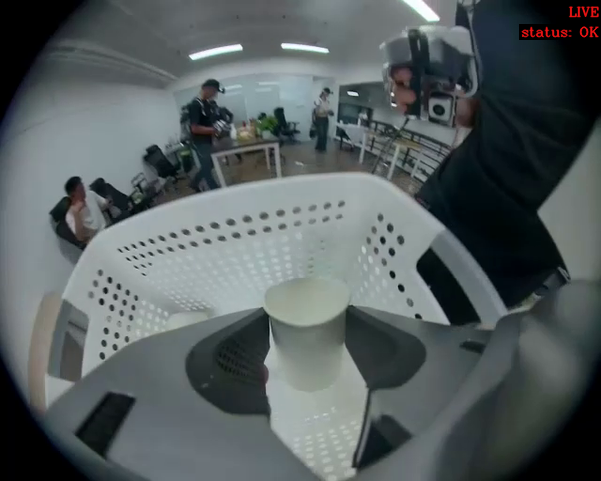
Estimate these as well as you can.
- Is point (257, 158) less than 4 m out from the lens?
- yep
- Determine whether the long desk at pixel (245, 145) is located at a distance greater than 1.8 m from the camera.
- nope
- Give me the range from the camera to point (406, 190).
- 2.36 m
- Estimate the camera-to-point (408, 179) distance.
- 2.67 m
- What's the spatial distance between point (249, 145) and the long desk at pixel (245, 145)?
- 0.04 m
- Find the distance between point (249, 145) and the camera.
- 1.33 m
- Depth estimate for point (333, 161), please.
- 3.14 m
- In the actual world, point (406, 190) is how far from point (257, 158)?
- 3.45 m
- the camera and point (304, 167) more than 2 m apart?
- yep
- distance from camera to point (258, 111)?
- 3.39 m
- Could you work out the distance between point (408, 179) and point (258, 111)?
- 4.63 m
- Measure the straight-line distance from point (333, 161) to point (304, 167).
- 0.87 m
